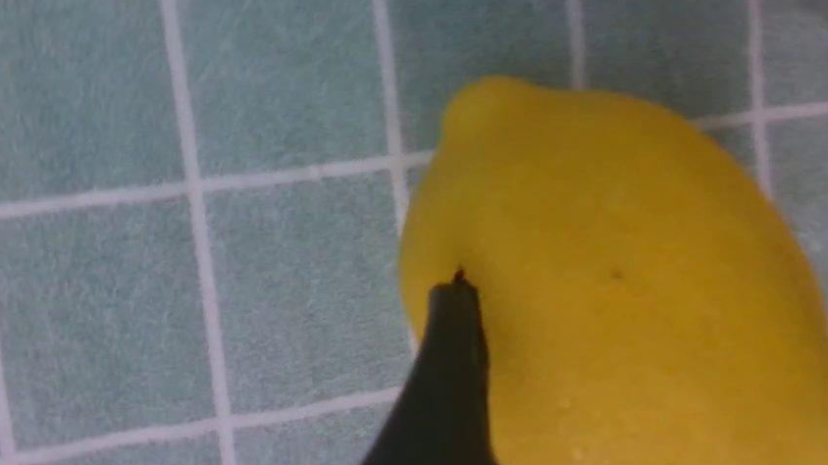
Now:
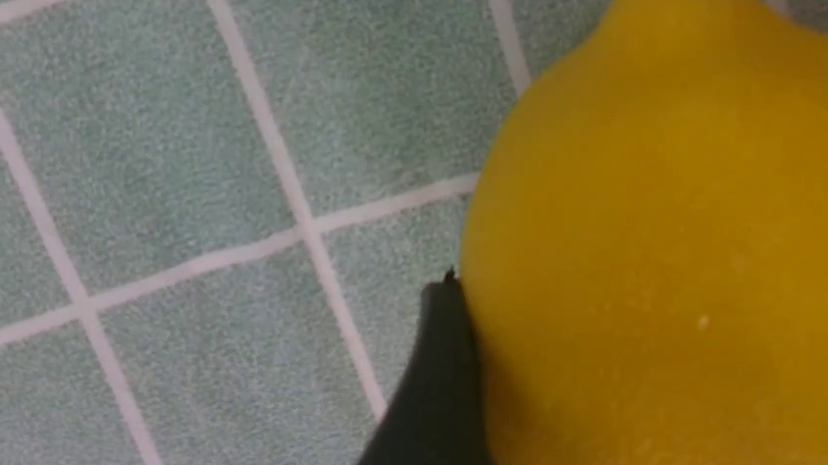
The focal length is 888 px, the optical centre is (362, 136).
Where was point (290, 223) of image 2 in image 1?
[180, 177]
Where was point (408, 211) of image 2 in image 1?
[281, 186]
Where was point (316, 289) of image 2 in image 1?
[184, 243]
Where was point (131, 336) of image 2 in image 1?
[9, 256]
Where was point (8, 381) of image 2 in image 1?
out of view
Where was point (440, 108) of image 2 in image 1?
[320, 114]
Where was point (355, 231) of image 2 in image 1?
[234, 194]
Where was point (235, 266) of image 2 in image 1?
[120, 210]
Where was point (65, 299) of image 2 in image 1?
out of view
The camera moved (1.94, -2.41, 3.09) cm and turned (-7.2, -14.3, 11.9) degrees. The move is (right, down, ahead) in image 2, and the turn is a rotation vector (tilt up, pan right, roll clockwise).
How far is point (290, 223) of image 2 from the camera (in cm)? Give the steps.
In image 1: (180, 177)
Lens distortion: small
Corrected for the turn = (180, 177) rotated by (7.2, 14.3, -11.9) degrees = (403, 79)
Parallax in y = 79 - 223 = -144 px
Pixels from centre = 79 - 136 = -57 px
Depth = (focal length * move down - pixels from centre * move ahead) / parallax = (888 * (-2.41) - (-57) * 3.09) / (-144) = (-2140.08 - (-176.13)) / (-144) = -1963.95 / (-144) = 13.6 cm
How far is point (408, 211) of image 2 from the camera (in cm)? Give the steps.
In image 1: (281, 186)
Lens distortion: small
Corrected for the turn = (281, 186) rotated by (7.2, 14.3, -11.9) degrees = (503, 67)
Parallax in y = 67 - 211 = -144 px
Pixels from centre = 67 - 136 = -69 px
Depth = (focal length * move down - pixels from centre * move ahead) / parallax = (888 * (-2.41) - (-69) * 3.09) / (-144) = (-2140.08 - (-213.21)) / (-144) = -1926.87 / (-144) = 13.4 cm
